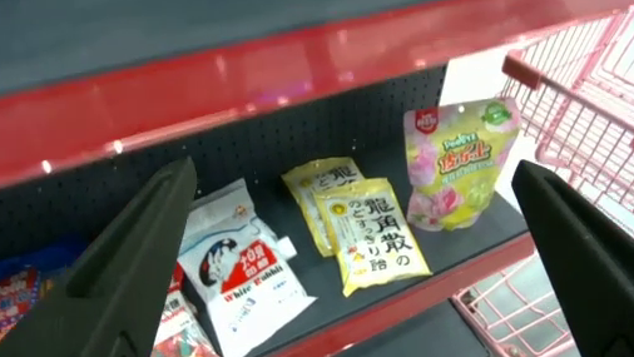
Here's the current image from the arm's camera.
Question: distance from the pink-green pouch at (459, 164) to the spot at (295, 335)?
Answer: 32.8 cm

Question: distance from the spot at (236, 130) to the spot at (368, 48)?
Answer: 40.4 cm

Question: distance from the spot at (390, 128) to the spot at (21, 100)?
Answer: 64.2 cm

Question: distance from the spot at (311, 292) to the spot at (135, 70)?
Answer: 42.3 cm

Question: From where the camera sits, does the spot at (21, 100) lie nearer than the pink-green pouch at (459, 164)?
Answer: yes

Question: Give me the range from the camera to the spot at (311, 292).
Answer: 57.3 cm

